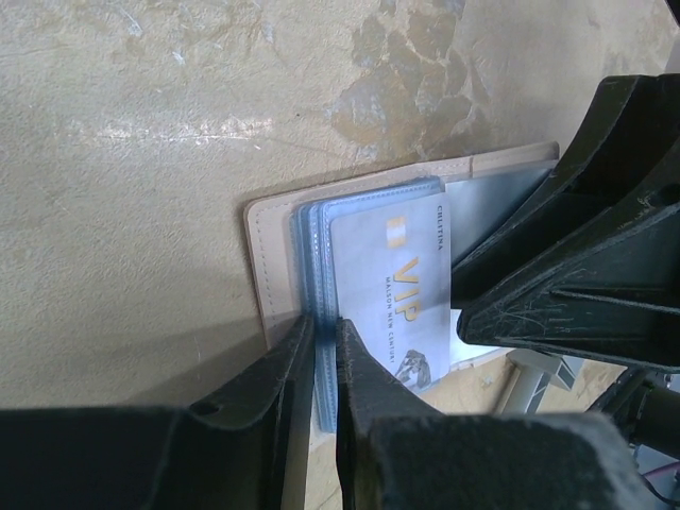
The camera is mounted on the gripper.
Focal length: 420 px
<question>From the camera, how far is point <394, 109>?</question>
<answer>Roughly 166 millimetres</answer>
<question>Give me the range from the camera to point <412, 35>.</question>
<answer>Roughly 166 millimetres</answer>
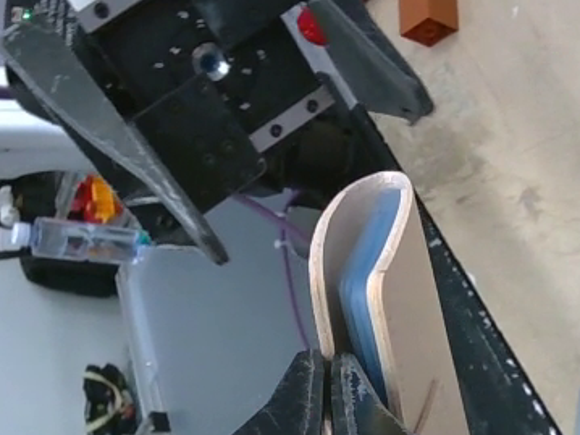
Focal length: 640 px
<question>From the camera, how far is point <475, 193>?</question>
<answer>Roughly 445 millimetres</answer>
<question>Give me the range from the camera to point <241, 366>.</question>
<answer>Roughly 686 millimetres</answer>
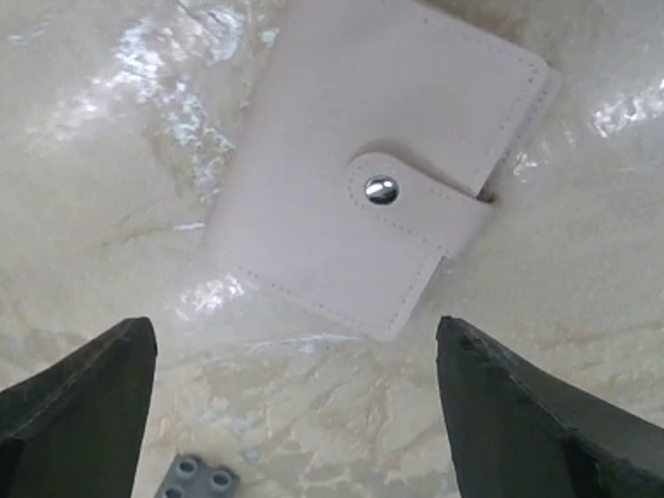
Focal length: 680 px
<question>From the camera, how far is point <42, 99>?</question>
<answer>Roughly 233 millimetres</answer>
<question>Give me the range from the camera to point <370, 388>.</question>
<answer>Roughly 266 millimetres</answer>
